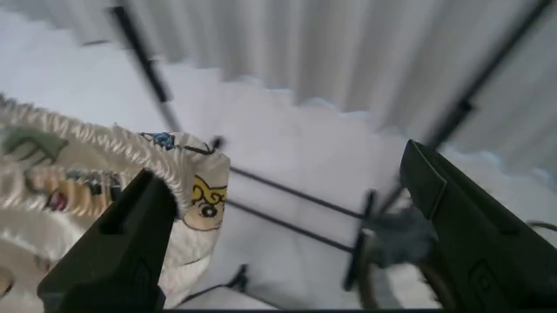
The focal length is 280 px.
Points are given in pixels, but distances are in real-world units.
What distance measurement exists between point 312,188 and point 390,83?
1.765 ft

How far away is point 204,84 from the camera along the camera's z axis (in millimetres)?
1505

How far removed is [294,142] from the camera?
52.08 inches

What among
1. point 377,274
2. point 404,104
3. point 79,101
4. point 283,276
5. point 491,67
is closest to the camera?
point 491,67

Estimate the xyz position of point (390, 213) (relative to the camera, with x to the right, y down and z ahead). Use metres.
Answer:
(0.264, 0.133, 0.656)

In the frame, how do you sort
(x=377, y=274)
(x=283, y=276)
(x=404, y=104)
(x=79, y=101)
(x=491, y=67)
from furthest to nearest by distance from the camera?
1. (x=79, y=101)
2. (x=404, y=104)
3. (x=283, y=276)
4. (x=377, y=274)
5. (x=491, y=67)

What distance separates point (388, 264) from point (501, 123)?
89.2cm

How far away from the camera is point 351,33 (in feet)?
3.491

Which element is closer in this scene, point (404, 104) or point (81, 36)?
point (404, 104)

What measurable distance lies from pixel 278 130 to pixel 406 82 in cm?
58.7

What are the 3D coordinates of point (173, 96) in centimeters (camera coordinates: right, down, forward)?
(-54.1, -31.6, 146.6)

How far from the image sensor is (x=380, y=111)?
4.111 feet

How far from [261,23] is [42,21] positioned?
1.608 metres

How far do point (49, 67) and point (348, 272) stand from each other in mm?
1902

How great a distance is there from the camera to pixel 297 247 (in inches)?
42.05

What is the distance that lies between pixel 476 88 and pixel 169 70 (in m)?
1.497

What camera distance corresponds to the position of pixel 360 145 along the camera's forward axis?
4.292 ft

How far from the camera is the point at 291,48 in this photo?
122.7 cm

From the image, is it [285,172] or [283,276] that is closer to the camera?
[283,276]

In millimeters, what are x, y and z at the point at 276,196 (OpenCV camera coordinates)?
(-4, 165, 1178)

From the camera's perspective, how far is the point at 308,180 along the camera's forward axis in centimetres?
122.0

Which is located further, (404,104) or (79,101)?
(79,101)

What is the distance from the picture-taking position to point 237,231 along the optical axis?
3.598 ft
